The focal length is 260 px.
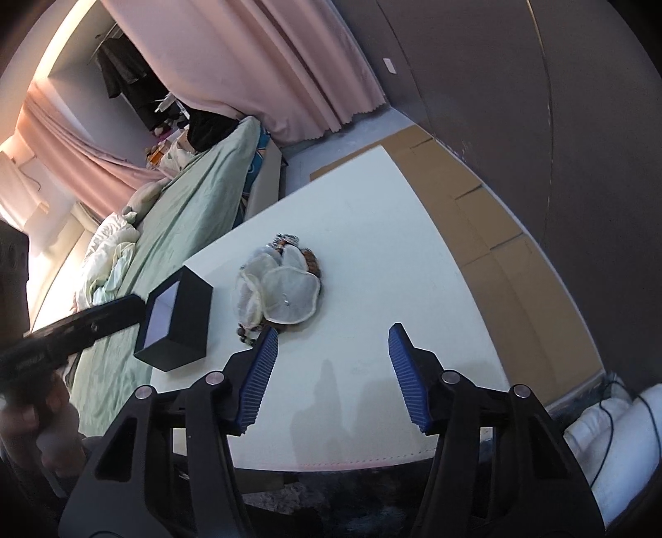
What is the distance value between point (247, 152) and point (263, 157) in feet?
0.617

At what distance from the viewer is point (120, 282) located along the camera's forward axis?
2.700ft

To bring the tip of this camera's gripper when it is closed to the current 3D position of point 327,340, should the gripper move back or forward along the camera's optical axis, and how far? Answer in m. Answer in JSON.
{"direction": "forward", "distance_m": 0.078}

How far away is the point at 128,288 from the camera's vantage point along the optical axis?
0.635 metres

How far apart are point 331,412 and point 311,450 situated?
0.034 m

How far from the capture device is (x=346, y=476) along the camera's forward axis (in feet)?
0.415

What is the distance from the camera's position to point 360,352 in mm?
185

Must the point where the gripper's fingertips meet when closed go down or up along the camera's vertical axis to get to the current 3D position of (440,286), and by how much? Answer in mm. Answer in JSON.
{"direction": "up", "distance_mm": 21}

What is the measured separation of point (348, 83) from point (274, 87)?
18.21 inches

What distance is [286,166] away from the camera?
167.1cm

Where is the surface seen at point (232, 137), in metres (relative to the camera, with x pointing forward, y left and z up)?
(1.162, 0.527, 0.682)

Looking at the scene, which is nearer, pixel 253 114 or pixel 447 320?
pixel 447 320

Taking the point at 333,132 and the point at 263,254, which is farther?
the point at 333,132

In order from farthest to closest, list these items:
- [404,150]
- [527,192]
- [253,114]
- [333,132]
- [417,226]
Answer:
[333,132], [253,114], [404,150], [527,192], [417,226]

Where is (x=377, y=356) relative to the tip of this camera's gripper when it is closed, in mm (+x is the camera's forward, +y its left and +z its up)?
(47, -32, -30)

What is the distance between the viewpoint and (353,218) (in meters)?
0.280

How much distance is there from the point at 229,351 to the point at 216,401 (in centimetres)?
20.7

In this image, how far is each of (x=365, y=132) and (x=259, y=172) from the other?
2.462 feet

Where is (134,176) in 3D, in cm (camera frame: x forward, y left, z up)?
(150.9, 159.8, 71.5)

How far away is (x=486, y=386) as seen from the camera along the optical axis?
4.78 inches

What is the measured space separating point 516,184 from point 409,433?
0.706 meters

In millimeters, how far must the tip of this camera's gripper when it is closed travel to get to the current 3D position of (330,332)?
83

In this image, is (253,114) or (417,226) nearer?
(417,226)

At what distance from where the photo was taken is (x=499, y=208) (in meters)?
0.678

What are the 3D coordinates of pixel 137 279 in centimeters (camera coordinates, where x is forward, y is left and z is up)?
(64.7, 62.5, -4.6)

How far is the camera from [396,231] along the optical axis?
237 mm

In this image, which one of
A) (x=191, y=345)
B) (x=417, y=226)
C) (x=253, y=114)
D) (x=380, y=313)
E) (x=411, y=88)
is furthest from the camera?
(x=253, y=114)
